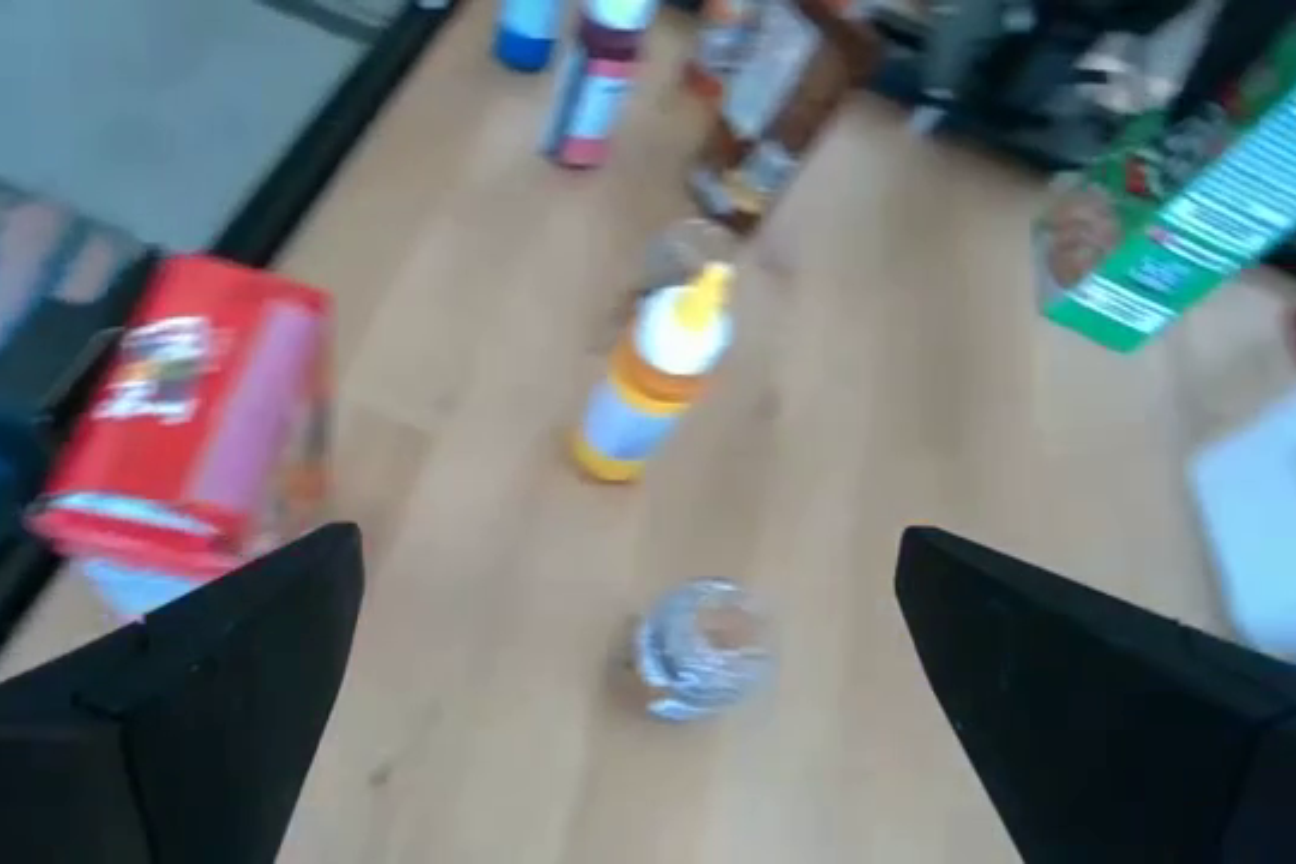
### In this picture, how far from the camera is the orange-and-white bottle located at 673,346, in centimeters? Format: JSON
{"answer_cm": 25.5}

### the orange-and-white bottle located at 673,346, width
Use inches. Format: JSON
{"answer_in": 1.3}

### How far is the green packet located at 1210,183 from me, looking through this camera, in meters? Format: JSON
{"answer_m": 0.275}

